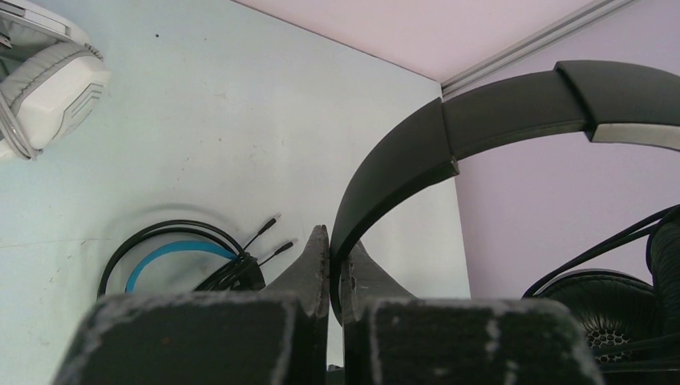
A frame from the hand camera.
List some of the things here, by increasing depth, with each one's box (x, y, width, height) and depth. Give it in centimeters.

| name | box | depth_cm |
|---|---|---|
| white headphones | [0, 0, 111, 160] | 32.1 |
| coiled black cable | [97, 216, 198, 82] | 43.9 |

